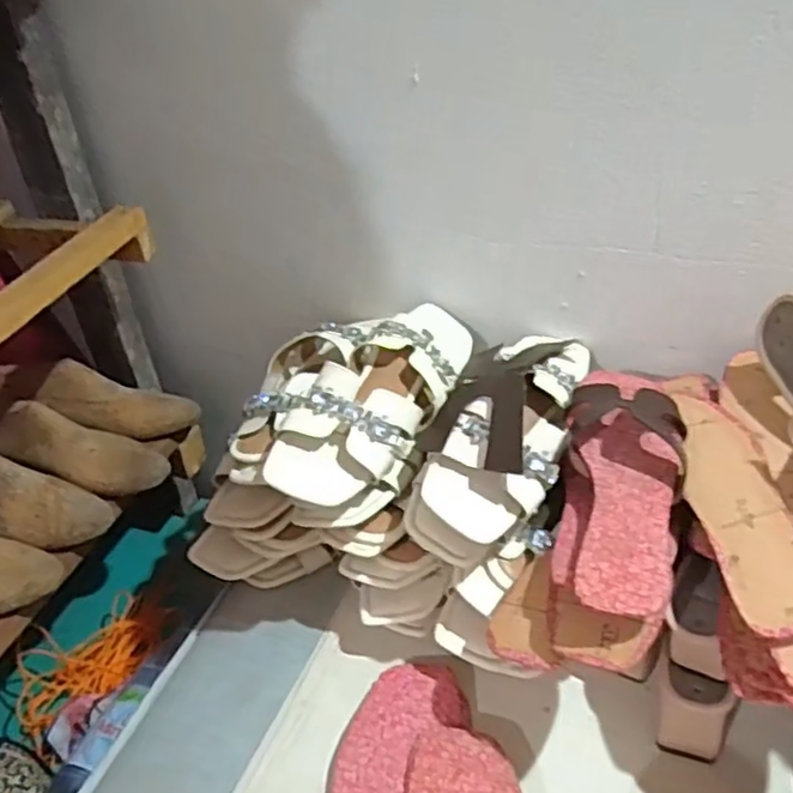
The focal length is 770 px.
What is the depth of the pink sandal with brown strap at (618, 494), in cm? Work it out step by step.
Edges: (636, 375), (607, 613)
Physical size: about 17.9 cm
Size in pixels = sqrt((636 - 607)^2 + (613 - 375)^2) = 240 px
Distance from the camera = focal length * physical size / size in pixels = 770 * 17.9 / 240 = 57.4 cm
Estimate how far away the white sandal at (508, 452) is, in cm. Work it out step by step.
Edges: (526, 336), (456, 568)
Physical size: about 20.4 cm
Size in pixels = sqrt((526 - 456)^2 + (568 - 336)^2) = 242 px
Distance from the camera = focal length * physical size / size in pixels = 770 * 20.4 / 242 = 64.9 cm
